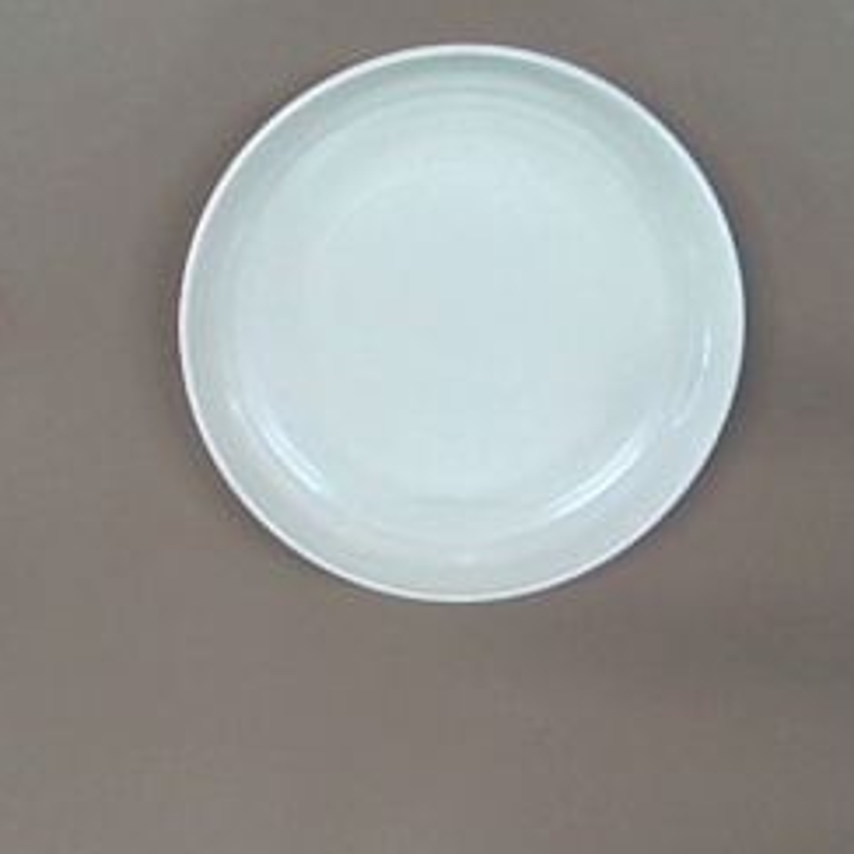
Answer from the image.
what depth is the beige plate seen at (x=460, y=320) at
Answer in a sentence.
The beige plate seen at (x=460, y=320) sits 49.6 cm from the camera.
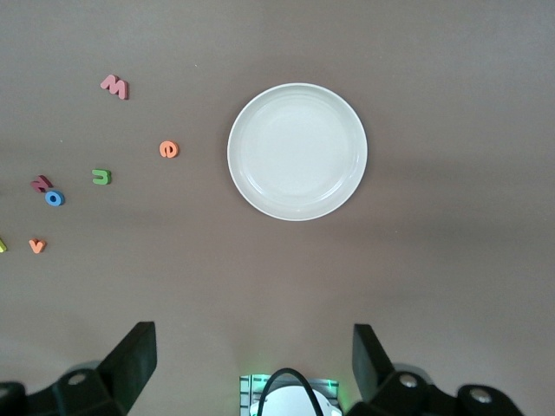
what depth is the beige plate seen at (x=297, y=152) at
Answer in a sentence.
The beige plate seen at (x=297, y=152) sits 49.6 cm from the camera.
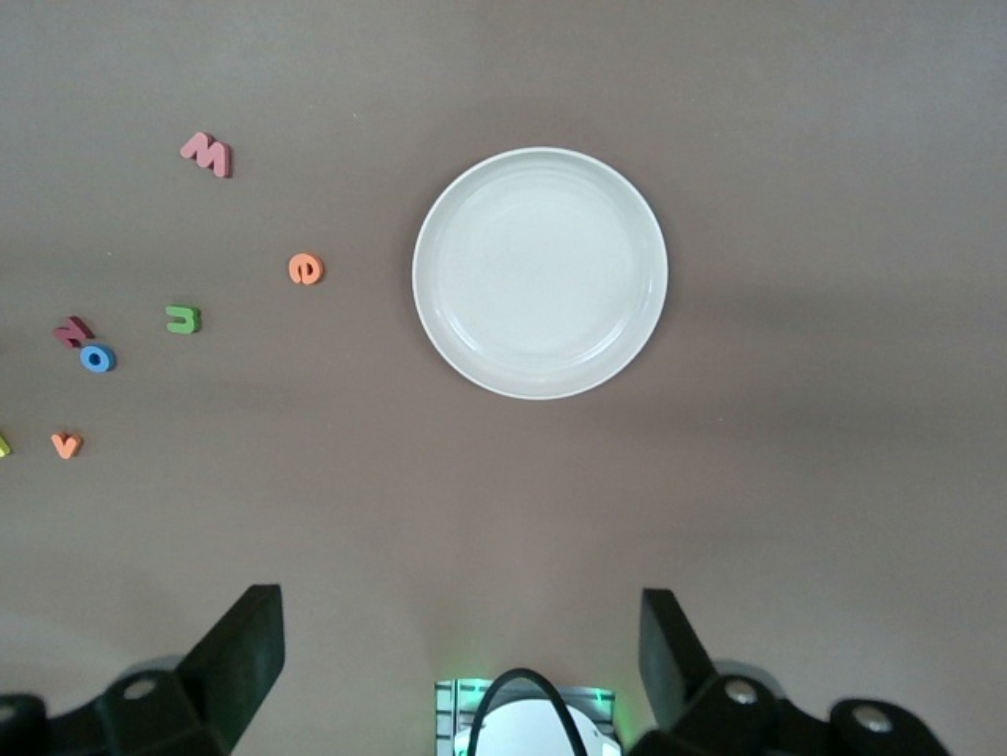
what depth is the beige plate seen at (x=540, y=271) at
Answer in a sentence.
The beige plate seen at (x=540, y=271) sits 49.2 cm from the camera.
